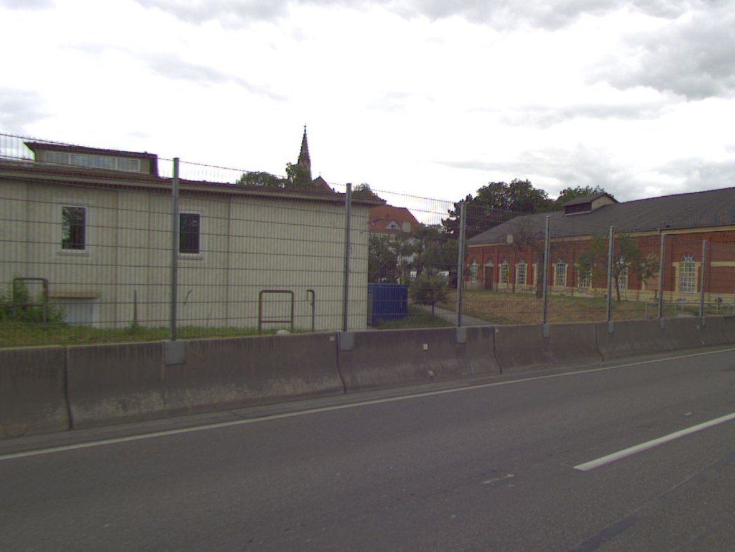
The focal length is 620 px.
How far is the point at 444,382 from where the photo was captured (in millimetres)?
9547

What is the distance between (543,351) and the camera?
11829 millimetres

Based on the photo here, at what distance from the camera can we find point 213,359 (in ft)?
25.1

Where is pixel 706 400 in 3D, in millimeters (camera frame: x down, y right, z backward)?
(1619, 4583, -8068)

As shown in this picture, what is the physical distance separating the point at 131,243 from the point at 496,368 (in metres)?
15.3

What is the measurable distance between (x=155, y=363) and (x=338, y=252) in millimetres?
17007

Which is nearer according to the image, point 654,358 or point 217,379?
point 217,379

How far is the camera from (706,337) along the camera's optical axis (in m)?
16.4

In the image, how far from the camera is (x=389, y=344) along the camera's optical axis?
9.42 m

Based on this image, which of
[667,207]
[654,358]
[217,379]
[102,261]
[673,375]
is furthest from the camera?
[667,207]

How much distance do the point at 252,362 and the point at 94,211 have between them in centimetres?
1591

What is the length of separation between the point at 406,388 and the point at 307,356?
5.13ft

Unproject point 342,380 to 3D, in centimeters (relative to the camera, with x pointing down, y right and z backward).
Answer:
(141, -34, -866)

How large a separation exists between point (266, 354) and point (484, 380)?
3.69 metres

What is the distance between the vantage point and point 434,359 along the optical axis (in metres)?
10.0

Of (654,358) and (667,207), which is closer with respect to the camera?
(654,358)

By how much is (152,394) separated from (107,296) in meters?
15.9

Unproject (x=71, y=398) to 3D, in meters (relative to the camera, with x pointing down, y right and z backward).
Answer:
(1.22, -3.06, -6.58)

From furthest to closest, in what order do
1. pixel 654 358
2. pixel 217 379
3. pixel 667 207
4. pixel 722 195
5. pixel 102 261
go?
pixel 667 207 > pixel 722 195 > pixel 102 261 > pixel 654 358 > pixel 217 379

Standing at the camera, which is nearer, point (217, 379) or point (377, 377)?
point (217, 379)

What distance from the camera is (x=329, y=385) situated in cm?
851

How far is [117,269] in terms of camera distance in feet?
71.1

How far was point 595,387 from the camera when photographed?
916 cm
